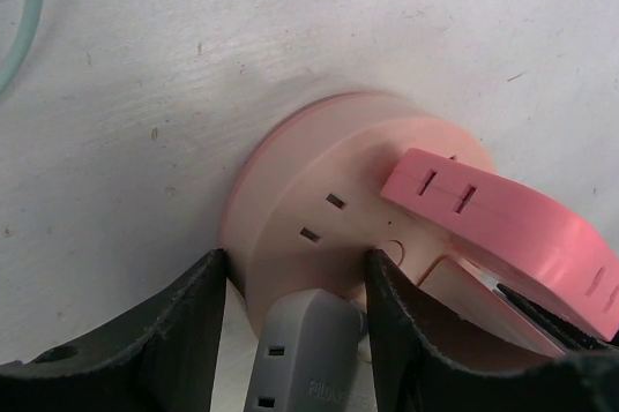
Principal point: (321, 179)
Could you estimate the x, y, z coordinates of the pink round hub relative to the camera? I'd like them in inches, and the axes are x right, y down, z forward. (0.0, -0.2, 4.9)
